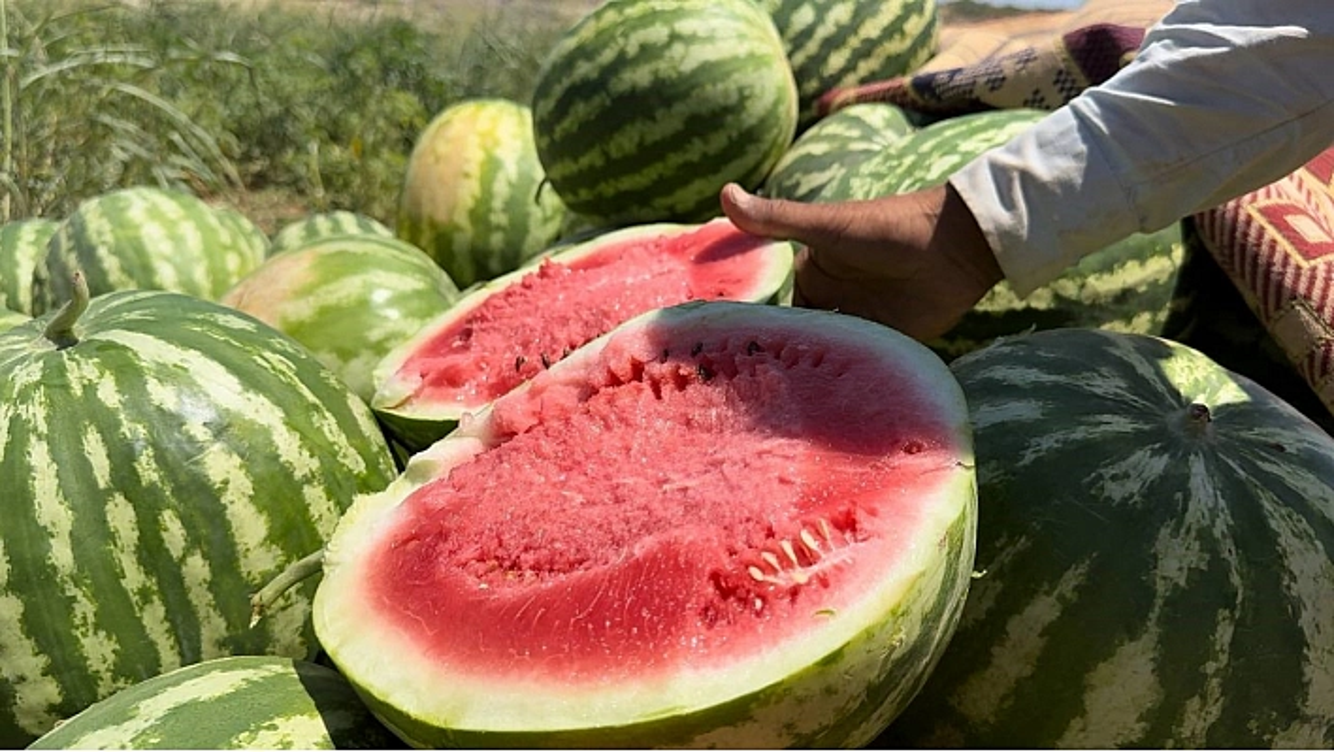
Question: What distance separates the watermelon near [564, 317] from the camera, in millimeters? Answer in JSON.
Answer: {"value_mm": 975}

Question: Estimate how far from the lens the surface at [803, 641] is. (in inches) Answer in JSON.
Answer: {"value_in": 25.0}

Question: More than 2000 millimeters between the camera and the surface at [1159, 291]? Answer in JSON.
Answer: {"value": false}

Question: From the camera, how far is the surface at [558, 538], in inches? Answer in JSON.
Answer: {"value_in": 27.7}

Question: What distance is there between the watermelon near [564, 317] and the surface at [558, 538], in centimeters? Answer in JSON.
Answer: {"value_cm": 29.5}

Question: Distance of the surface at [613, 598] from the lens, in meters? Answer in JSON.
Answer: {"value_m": 0.671}

